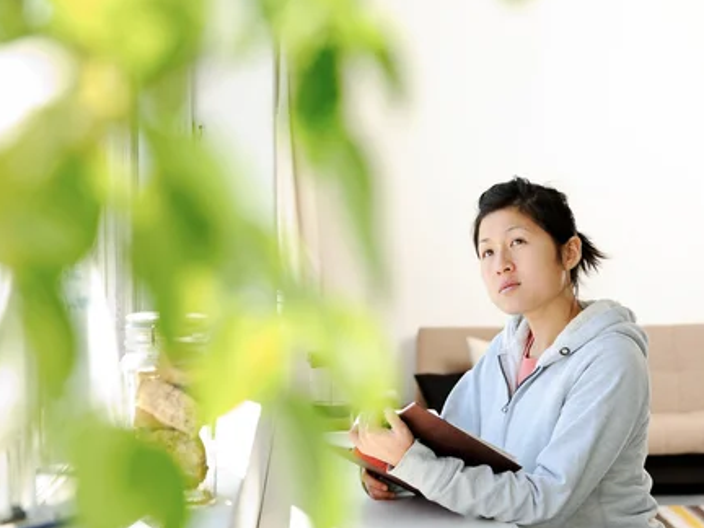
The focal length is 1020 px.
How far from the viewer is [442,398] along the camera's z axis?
4986mm

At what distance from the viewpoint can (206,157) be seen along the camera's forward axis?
0.73 feet

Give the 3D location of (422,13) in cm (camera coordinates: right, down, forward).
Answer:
(39, -139, 564)

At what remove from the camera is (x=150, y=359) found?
1.54 metres

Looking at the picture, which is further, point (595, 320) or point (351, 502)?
point (595, 320)

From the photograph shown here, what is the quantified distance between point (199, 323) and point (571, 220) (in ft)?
6.95

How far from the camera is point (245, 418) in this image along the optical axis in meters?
2.60

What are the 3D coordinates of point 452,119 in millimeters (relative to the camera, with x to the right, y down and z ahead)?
(556, -800, 5637)

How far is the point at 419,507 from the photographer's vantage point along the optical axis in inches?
81.0

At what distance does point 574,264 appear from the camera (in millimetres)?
2295

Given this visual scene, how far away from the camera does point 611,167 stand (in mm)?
5652

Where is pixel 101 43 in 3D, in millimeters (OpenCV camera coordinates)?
(-53, -47, 219)

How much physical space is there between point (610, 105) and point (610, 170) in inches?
14.4

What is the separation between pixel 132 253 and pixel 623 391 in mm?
1830

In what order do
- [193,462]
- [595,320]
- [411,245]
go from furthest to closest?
[411,245] → [595,320] → [193,462]

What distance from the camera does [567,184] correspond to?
566 cm

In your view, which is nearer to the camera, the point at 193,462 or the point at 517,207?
the point at 193,462

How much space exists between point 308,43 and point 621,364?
184cm

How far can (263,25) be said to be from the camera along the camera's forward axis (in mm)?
238

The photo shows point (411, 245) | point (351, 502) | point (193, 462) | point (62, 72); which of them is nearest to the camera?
point (62, 72)

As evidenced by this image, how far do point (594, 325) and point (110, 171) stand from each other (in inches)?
76.1

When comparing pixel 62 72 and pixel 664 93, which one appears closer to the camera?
pixel 62 72

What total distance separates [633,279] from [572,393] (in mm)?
3837
